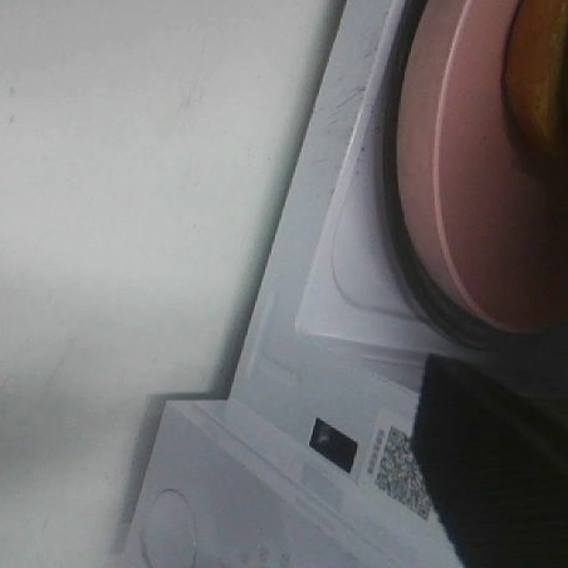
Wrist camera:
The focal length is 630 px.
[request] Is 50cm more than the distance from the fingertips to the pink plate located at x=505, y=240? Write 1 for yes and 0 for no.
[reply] 1
